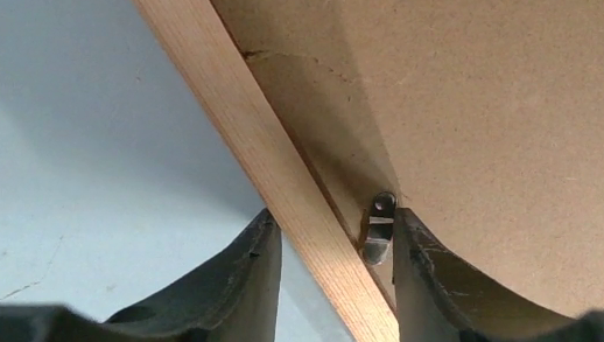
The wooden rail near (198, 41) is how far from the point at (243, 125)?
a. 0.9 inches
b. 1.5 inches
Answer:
a.
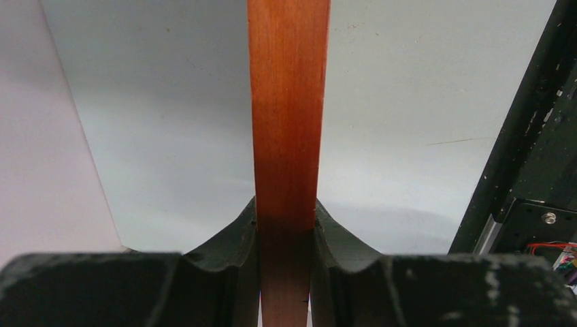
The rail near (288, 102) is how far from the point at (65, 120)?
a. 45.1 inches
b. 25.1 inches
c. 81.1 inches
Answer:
b.
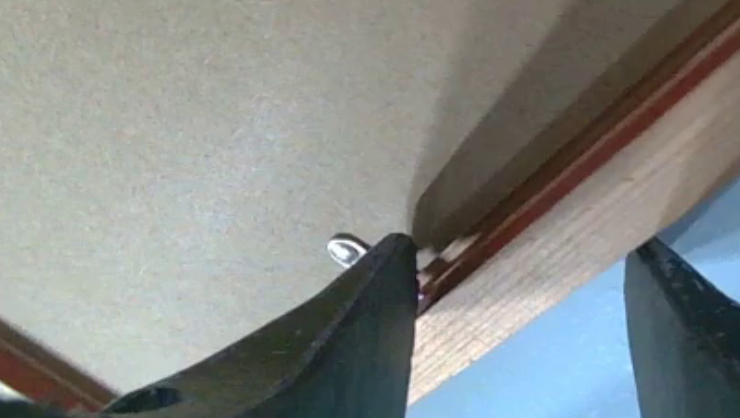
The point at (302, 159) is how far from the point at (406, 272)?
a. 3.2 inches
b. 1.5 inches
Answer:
b.
